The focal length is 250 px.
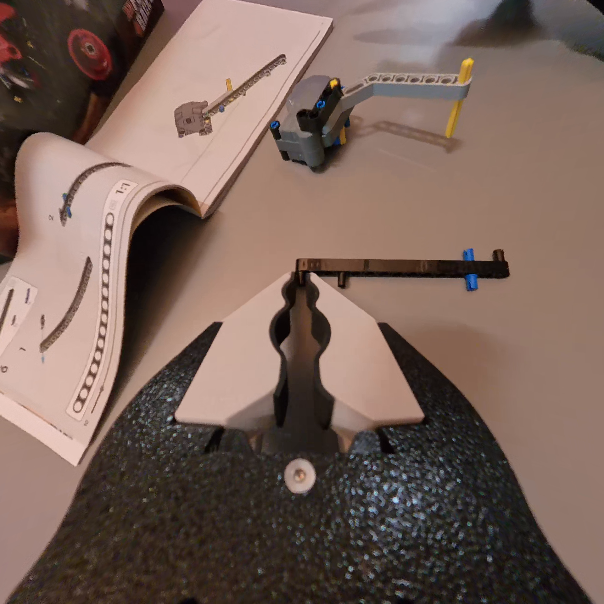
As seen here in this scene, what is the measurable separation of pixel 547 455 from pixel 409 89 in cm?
20.1

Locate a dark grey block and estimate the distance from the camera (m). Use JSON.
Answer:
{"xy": [307, 143], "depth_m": 0.154}

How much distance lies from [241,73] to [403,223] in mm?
182

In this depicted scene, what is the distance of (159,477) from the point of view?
52 mm

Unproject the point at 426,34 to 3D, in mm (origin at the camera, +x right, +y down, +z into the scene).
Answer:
(96, -206, 196)

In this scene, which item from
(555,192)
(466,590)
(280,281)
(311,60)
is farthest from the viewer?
(311,60)

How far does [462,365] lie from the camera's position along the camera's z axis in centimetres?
13.6

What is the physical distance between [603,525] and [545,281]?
0.12 m

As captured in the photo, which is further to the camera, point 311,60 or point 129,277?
point 311,60

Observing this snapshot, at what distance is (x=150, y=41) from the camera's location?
0.23 metres

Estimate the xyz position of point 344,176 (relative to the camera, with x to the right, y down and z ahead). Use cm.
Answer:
(2.9, -8.6, 17.3)

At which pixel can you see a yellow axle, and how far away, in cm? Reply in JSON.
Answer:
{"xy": [454, 118], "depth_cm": 14.5}

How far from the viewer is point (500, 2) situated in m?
0.20

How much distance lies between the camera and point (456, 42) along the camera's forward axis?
19.1 cm

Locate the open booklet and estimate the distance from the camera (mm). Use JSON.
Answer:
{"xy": [183, 108], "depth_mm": 202}

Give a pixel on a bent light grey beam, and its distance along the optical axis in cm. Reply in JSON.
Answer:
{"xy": [408, 86], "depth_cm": 13.9}

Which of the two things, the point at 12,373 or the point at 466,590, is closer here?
the point at 466,590

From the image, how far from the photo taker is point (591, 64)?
0.17 meters

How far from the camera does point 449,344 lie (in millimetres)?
140

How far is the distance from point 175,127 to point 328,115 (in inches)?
5.07

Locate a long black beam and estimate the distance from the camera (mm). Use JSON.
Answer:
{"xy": [402, 265], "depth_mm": 148}

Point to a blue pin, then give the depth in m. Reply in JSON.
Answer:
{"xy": [472, 282], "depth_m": 0.141}

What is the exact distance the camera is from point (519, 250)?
148 millimetres
